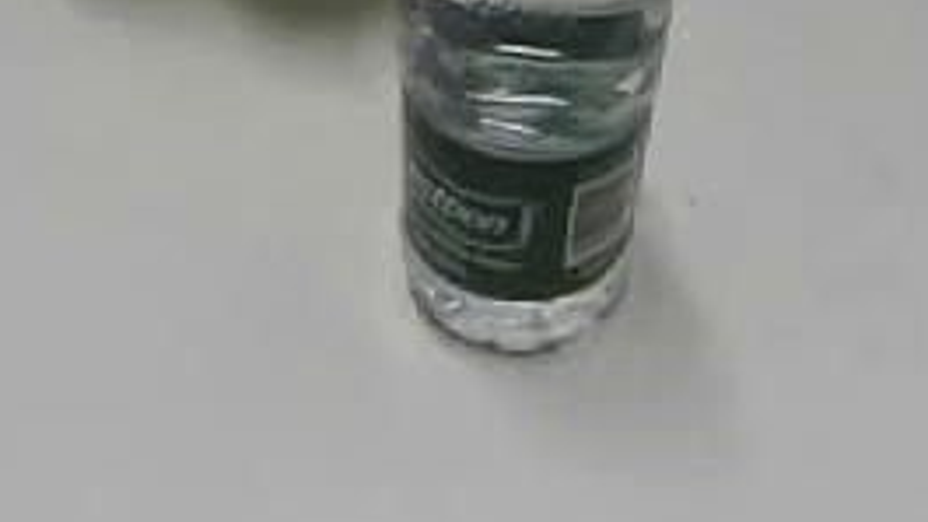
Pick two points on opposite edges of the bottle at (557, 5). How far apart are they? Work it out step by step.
Real span ≈ 5.4 cm
Edge pixels: (404, 5), (667, 5)
Span in pixels = 667 − 404 = 263 px
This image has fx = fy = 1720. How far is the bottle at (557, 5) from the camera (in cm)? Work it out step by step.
Depth = focal length × real span ÷ span in pixels = 1720 × 5.4 ÷ 263 = 35.3 cm
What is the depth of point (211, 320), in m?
0.43
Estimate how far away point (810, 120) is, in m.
0.49
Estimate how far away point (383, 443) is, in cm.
41.4
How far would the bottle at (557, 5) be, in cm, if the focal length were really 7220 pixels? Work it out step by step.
Depth = focal length × real span ÷ span in pixels = 7220 × 5.4 ÷ 263 = 148.2 cm
